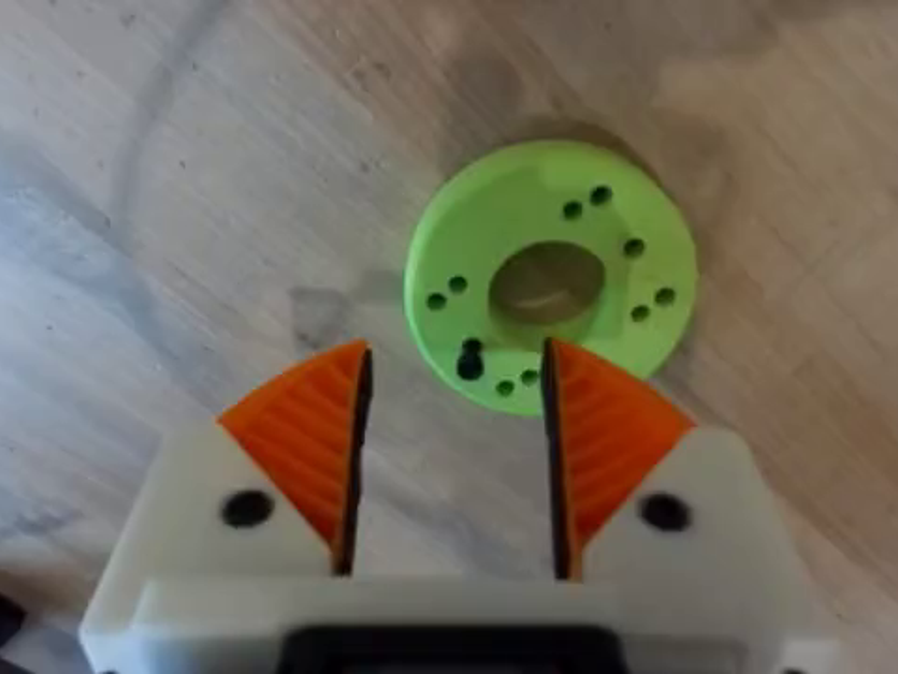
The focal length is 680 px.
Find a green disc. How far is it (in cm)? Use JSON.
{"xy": [526, 272], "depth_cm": 22.2}
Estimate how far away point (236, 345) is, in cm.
23.9
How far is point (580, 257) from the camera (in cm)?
21.9
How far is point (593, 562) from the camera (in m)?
0.107
